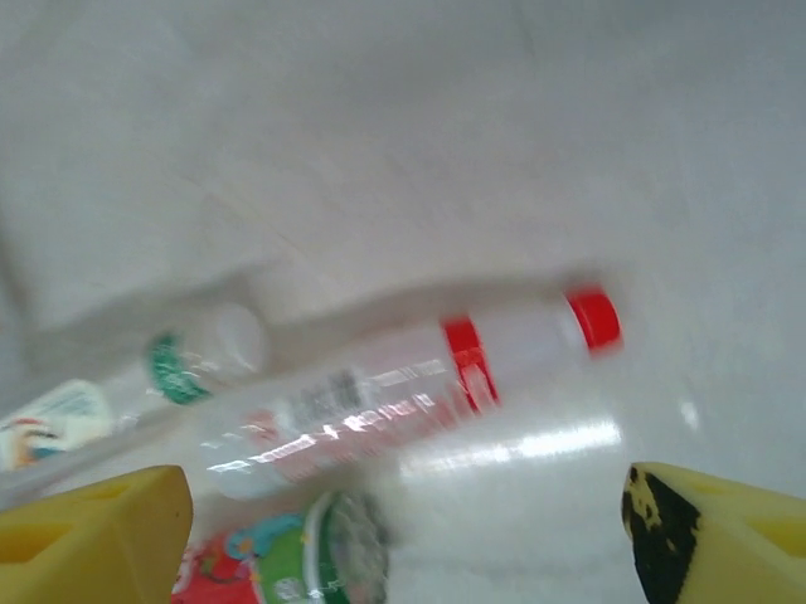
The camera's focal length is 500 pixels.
<question>Of the red cap @ (595, 311) or the bottle @ (407, 384), which one would someone be wrong to call the one on the left in this photo?</question>
<answer>The red cap.</answer>
<question>If the red cap @ (595, 311) and the red label @ (466, 346) exchange spots in this image, where does the red label @ (466, 346) sit relative to the red cap @ (595, 311), right or left?</question>
<answer>Right.</answer>
